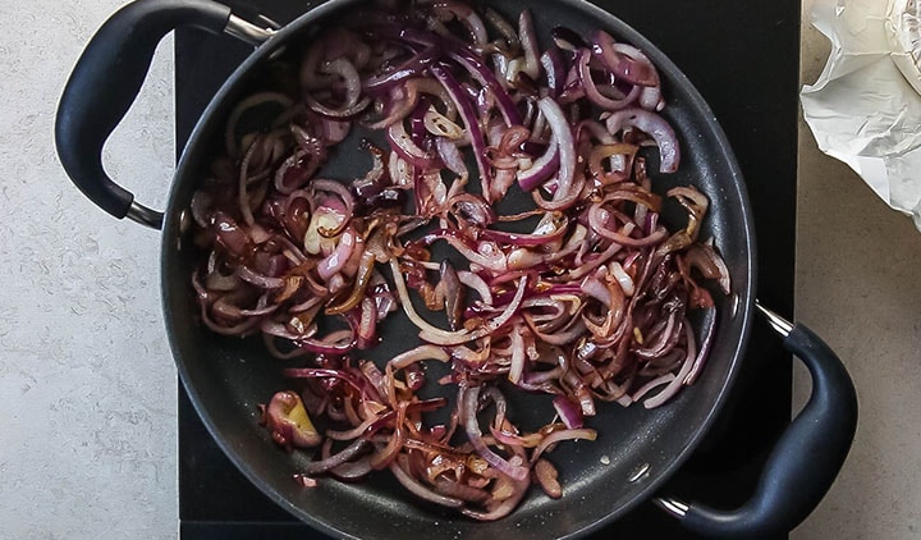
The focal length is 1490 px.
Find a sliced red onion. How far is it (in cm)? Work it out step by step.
Location: (563, 152)
Endpoints: (550, 97), (567, 205)
Size in pixels = √((567 − 550)² + (205 − 97)²) = 109 px
True size ≈ 5.5 cm
Distance from the camera = focal length × true size ÷ size in pixels = 1490 × 5.5 ÷ 109 = 75.2 cm
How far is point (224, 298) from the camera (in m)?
0.758
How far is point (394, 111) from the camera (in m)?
0.760
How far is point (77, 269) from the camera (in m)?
0.815
